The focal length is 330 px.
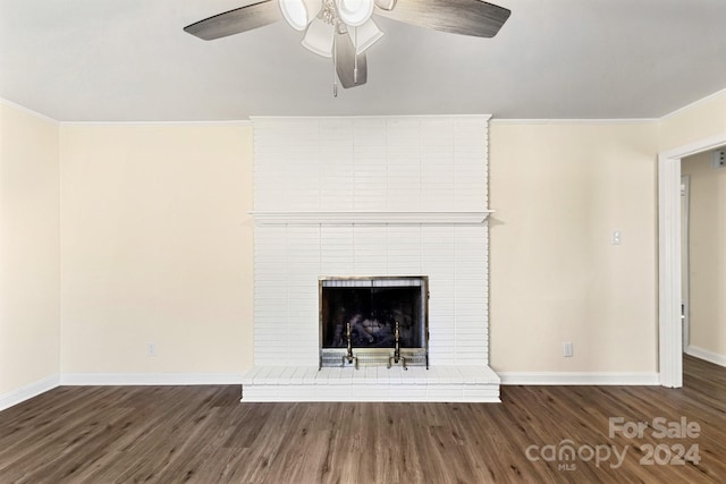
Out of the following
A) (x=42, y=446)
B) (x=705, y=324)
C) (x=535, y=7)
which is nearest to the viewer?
(x=535, y=7)

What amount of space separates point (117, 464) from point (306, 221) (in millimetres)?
1981

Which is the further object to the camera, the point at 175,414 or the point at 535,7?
the point at 175,414

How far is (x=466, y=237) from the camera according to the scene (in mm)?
2922

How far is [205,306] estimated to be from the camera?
9.80 feet

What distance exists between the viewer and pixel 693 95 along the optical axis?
2.47m

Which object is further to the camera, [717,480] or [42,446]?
[42,446]

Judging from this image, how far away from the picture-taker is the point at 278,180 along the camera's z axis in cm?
294

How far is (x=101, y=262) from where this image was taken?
3.00m

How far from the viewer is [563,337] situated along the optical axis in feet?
9.64

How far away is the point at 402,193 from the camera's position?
2.93 meters

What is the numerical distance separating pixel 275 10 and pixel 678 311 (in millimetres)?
3691

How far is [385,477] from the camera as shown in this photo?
179 centimetres

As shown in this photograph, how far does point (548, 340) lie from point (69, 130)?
15.2 feet

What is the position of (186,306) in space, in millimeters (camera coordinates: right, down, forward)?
(-1577, 578, 2992)

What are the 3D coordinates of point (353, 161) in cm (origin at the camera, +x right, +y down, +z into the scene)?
(-8, -70, 292)

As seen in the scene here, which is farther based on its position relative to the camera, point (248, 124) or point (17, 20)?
point (248, 124)

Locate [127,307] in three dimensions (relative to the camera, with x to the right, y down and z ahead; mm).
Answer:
(-2106, 589, 2994)

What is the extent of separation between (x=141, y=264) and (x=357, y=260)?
194 centimetres

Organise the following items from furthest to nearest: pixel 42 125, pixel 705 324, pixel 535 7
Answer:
pixel 705 324
pixel 42 125
pixel 535 7

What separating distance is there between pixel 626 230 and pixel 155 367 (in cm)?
435

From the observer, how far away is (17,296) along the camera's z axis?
8.74 feet

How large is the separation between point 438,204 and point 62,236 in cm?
335
